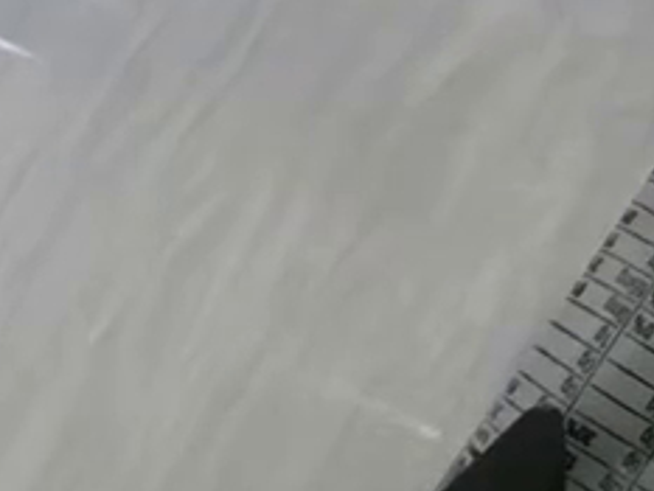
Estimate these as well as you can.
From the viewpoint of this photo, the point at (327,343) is 13 centimeters away.
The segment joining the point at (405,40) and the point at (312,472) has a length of 6 centimeters.
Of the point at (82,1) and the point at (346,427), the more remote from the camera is the point at (82,1).
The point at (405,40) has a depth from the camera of 14 centimeters.
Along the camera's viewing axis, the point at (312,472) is 13 centimeters out.
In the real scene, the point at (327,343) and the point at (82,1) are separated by 7 centimeters, point to point.
